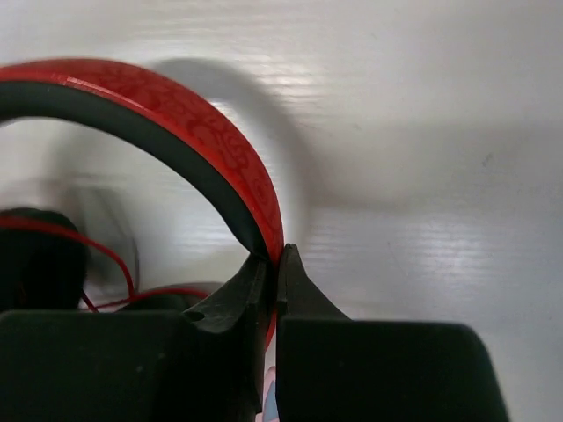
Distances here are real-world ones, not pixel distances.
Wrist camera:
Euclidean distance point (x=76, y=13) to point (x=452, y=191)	19.6 centimeters.
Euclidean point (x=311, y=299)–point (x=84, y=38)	17.0 centimeters.
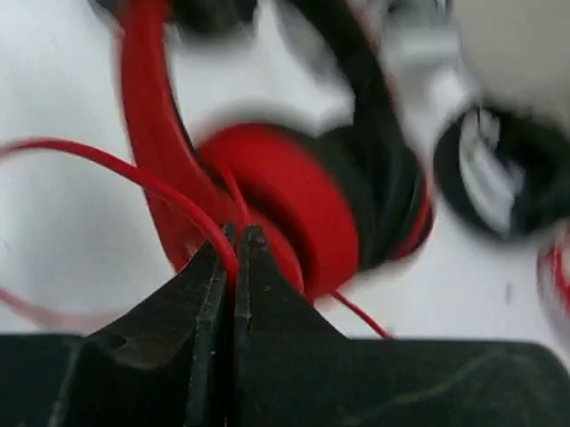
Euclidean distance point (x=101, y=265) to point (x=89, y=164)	8.1 centimeters.
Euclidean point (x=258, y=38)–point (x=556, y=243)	37.6 centimeters.
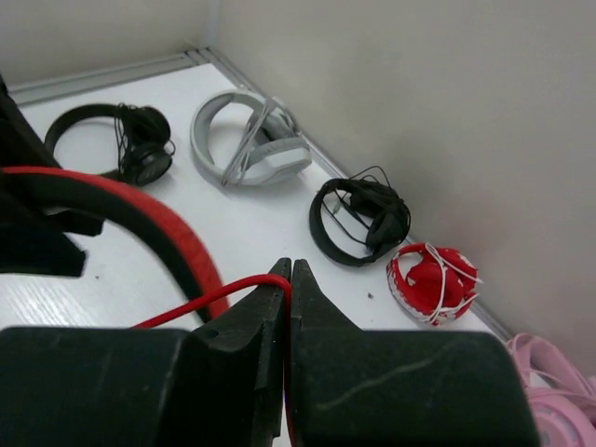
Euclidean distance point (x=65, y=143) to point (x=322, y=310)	59.6 centimeters.
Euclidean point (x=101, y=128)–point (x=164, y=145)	11.0 centimeters.
